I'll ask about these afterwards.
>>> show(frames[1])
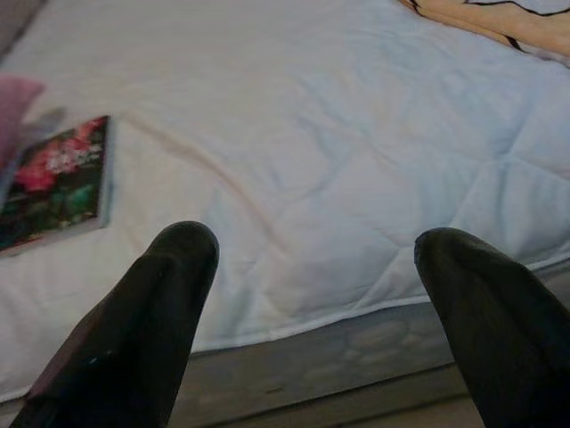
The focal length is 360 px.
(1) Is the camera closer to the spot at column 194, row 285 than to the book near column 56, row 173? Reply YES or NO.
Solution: YES
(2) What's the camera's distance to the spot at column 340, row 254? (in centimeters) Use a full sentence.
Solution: The spot at column 340, row 254 appears at a camera distance of 33.6 centimetres.
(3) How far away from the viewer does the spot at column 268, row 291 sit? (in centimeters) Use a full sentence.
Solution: Measured from the camera, the spot at column 268, row 291 is 34.0 centimetres away.
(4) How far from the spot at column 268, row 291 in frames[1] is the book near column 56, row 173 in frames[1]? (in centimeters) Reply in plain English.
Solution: Straight-line distance, the book near column 56, row 173 in frames[1] to the spot at column 268, row 291 in frames[1]: 32.9 centimetres.
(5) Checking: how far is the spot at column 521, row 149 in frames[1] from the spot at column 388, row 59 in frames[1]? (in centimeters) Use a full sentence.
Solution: The distance of the spot at column 521, row 149 in frames[1] from the spot at column 388, row 59 in frames[1] is about 19.9 centimetres.
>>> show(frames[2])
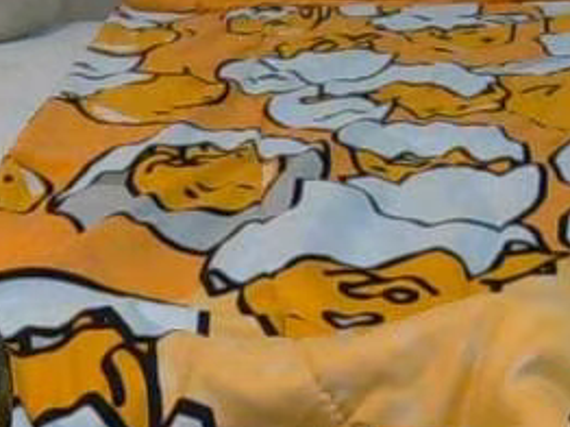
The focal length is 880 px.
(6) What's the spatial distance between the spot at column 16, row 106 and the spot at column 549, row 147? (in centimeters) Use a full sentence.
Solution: A straight line from the spot at column 16, row 106 to the spot at column 549, row 147 would be 45.8 centimetres long.
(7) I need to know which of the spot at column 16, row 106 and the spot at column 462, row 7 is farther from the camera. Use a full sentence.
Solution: Between the spot at column 462, row 7 and the spot at column 16, row 106, the one that lies farther from the camera is the spot at column 462, row 7.
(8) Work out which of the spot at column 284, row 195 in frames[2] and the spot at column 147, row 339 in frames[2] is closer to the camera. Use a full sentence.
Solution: Weighing the spot at column 284, row 195 in frames[2] against the spot at column 147, row 339 in frames[2] for camera distance, the nearer is the spot at column 147, row 339 in frames[2].
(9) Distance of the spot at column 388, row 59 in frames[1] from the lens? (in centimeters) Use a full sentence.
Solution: The spot at column 388, row 59 in frames[1] appears at a camera distance of 45.4 centimetres.
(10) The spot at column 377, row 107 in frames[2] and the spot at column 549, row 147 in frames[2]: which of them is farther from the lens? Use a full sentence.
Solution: Of the pair the spot at column 377, row 107 in frames[2] and the spot at column 549, row 147 in frames[2], the one farther out is the spot at column 377, row 107 in frames[2].
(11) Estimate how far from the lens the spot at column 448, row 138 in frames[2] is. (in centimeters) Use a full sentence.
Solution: The spot at column 448, row 138 in frames[2] appears at a camera distance of 66.4 centimetres.
